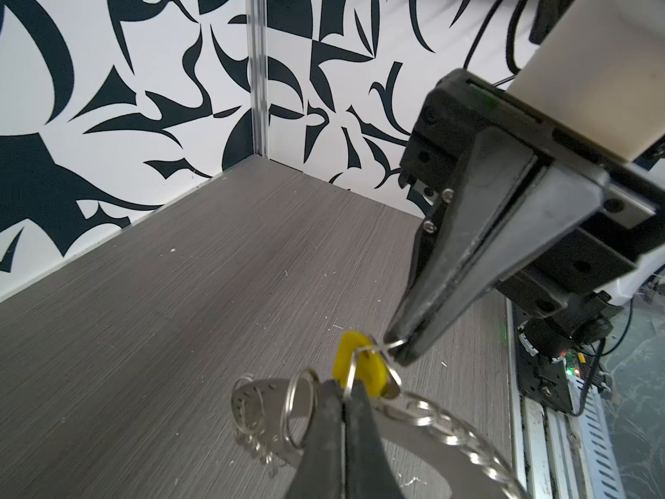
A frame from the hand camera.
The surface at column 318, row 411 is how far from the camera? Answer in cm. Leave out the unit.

7.9

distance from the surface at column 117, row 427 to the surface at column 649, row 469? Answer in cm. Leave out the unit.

65.7

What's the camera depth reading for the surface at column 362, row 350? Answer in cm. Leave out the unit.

9.9

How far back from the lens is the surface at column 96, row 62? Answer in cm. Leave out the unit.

44.0

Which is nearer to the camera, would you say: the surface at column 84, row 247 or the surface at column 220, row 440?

surface at column 220, row 440

